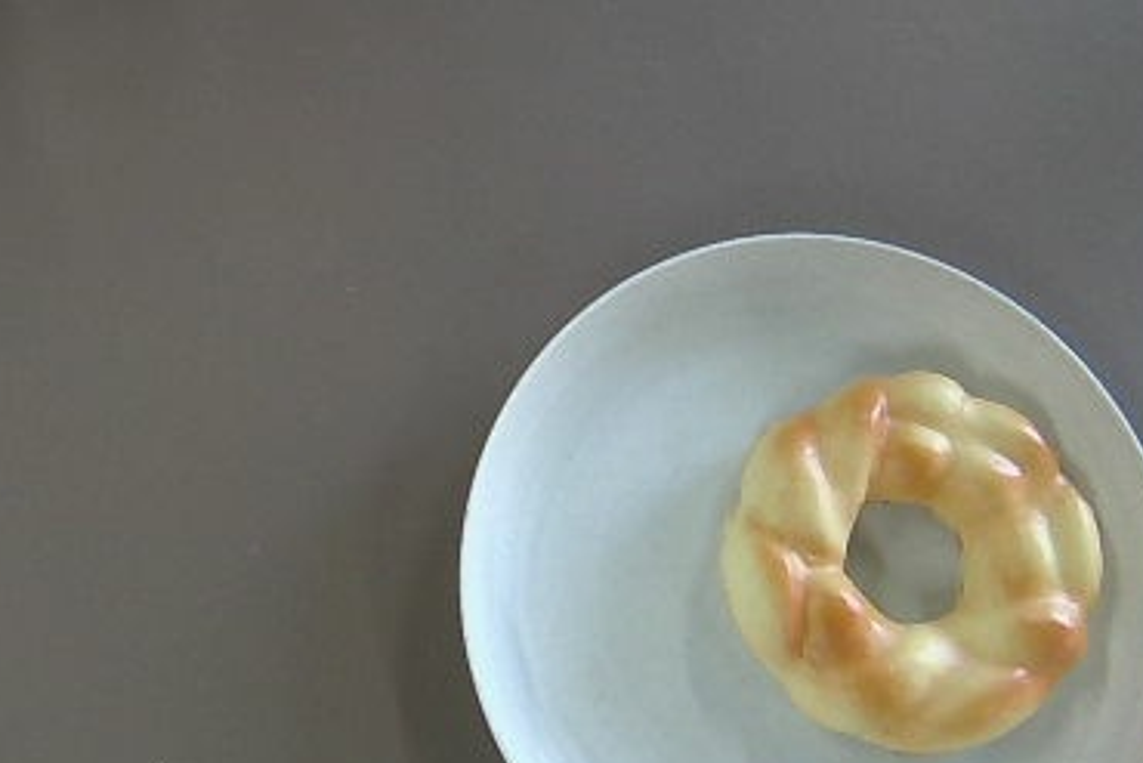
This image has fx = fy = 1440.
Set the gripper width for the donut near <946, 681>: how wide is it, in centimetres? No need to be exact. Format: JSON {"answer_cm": 10}
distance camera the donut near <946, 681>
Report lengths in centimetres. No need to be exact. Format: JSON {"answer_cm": 39}
